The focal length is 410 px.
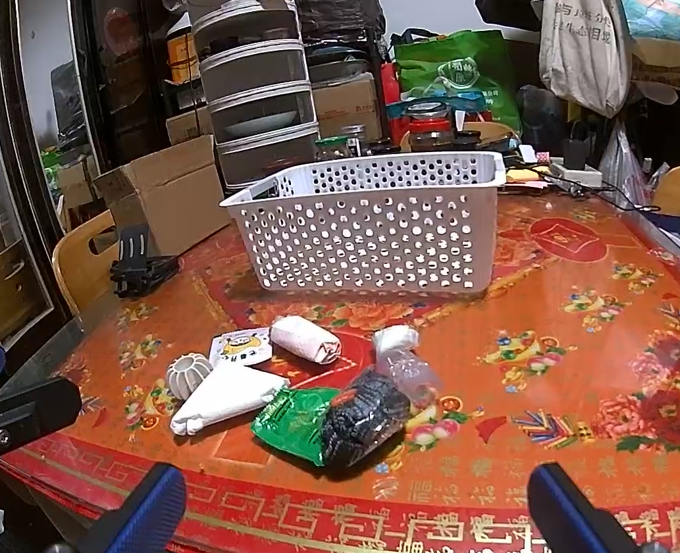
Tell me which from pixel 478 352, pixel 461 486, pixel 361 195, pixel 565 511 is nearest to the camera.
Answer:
pixel 565 511

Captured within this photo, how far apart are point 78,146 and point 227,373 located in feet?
5.774

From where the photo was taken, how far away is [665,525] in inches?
5.60

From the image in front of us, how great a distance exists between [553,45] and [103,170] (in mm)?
1301

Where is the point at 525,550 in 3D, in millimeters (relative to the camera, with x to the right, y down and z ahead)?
(100, 142, 162)

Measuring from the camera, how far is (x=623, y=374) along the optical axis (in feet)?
0.869

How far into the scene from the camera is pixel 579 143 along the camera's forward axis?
0.765 m

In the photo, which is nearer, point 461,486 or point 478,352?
point 461,486

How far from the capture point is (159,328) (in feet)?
1.555

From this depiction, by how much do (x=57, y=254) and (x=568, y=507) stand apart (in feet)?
2.794

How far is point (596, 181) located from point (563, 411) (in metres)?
0.734

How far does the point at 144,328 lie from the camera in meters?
0.482

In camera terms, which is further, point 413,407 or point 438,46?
point 438,46

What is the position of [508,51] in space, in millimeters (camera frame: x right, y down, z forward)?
(600, -871, 1248)

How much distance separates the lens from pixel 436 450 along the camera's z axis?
24.2 centimetres

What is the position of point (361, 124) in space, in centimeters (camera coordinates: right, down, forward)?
(6.5, -49.5, 124.2)

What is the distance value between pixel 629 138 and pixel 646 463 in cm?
105.5

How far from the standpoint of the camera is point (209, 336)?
0.434 m

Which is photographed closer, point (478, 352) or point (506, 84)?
point (478, 352)

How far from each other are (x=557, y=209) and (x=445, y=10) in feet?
3.991

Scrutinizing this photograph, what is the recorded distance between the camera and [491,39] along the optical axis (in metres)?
1.139

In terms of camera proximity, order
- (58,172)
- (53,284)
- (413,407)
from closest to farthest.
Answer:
(413,407) → (53,284) → (58,172)

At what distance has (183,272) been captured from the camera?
0.641 m
